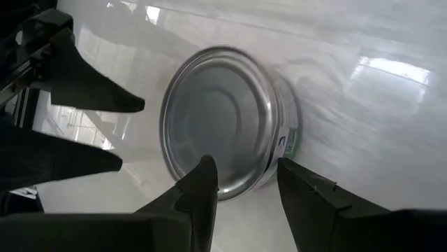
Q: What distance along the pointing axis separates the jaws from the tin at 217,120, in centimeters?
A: It's 1.4 cm.
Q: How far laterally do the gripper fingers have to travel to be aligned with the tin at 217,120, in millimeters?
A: Best guess: 15 mm left.
